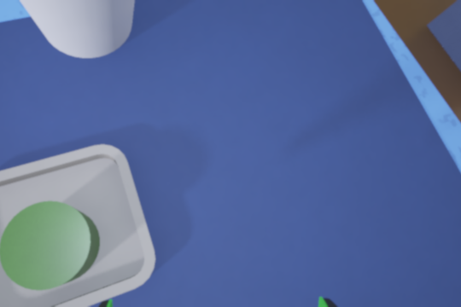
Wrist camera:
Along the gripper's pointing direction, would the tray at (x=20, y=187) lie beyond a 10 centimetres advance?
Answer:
nope
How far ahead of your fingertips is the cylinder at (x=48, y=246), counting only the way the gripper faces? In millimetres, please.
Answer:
I'd say 26 millimetres.
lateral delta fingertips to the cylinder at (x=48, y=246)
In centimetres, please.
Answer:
For the cylinder at (x=48, y=246): 7.7 centimetres left.
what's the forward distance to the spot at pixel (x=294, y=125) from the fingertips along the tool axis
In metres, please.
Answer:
0.112 metres ahead.
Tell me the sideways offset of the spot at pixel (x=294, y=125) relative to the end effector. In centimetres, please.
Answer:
Roughly 6.4 centimetres right.
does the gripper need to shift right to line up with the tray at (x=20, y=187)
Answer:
nope
